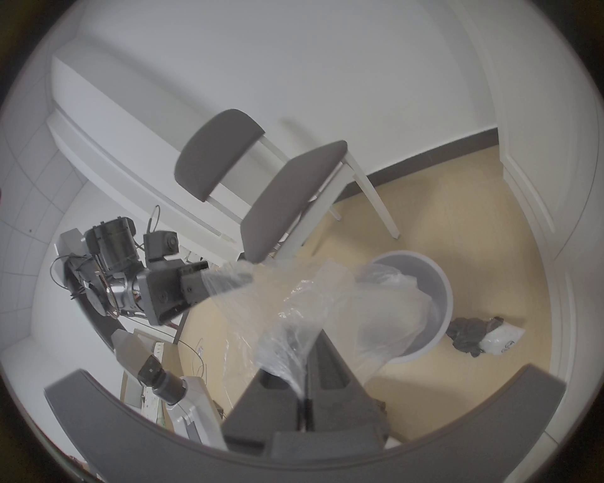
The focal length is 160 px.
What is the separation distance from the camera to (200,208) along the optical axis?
1.016 m

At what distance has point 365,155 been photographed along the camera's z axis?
2.304ft

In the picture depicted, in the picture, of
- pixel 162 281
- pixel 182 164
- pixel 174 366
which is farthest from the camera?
pixel 174 366

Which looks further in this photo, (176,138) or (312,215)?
(176,138)

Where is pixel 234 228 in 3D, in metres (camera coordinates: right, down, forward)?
(-0.488, -0.101, 1.121)

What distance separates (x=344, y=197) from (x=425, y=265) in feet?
2.481

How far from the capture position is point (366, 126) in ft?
1.911

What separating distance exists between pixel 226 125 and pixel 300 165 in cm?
37.4

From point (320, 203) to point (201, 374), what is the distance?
1768 mm

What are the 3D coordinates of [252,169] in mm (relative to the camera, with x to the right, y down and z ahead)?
(-289, -422, 871)

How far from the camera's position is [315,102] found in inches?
21.69

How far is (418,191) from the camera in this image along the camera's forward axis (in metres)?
0.618

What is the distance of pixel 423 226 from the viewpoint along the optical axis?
535mm

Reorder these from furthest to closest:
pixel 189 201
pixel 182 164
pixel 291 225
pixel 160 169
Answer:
pixel 189 201
pixel 160 169
pixel 182 164
pixel 291 225

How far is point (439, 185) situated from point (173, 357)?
10.566 ft

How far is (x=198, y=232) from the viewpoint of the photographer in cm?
125.6

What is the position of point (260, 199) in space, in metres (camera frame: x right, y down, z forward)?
(-0.155, -0.158, 0.582)

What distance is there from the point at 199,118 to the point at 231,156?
462 mm

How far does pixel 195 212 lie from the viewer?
3.522ft

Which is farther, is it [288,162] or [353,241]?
[353,241]

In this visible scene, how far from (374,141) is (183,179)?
82.0 cm

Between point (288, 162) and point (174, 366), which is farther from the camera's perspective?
point (174, 366)

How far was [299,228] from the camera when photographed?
38.7 centimetres
